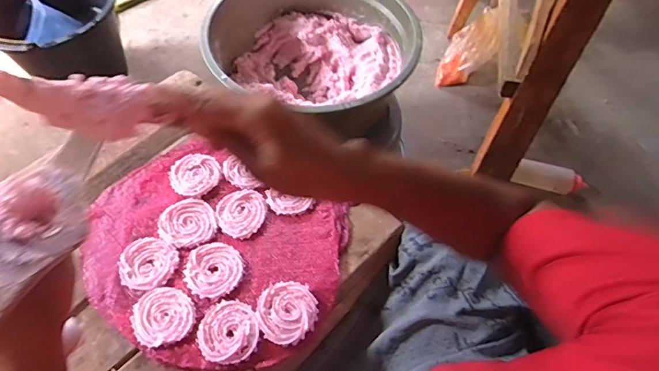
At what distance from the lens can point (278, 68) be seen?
104.5 centimetres

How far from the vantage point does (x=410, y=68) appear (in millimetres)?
796

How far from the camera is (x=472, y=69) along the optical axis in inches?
48.89

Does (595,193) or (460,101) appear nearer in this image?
(595,193)

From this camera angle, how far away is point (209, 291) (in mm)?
586

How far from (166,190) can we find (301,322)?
0.971ft

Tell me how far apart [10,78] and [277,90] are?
68.5cm

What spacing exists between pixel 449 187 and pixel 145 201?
473 mm

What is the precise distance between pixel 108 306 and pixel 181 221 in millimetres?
144

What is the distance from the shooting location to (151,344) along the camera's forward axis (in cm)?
54.2

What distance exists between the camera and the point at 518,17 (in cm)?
70.2

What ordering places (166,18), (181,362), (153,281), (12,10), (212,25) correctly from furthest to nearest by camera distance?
1. (166,18)
2. (12,10)
3. (212,25)
4. (153,281)
5. (181,362)

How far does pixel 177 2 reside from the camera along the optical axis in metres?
1.48

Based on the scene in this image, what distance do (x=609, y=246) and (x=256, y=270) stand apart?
42.8 centimetres

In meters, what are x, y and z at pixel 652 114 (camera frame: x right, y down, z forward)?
(0.878, -0.193, 1.195)

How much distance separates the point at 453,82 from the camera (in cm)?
124.2

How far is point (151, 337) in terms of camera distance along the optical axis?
54.7 centimetres

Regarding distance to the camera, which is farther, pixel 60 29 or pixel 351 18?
pixel 60 29

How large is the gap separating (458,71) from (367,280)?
2.683ft

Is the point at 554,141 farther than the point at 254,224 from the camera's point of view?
Yes

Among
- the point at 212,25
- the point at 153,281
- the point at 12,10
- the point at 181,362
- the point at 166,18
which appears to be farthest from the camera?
the point at 166,18

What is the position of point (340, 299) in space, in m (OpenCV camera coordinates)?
(0.014, 0.153, 0.594)

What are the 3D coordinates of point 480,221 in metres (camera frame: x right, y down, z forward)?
(0.139, 0.033, 0.407)
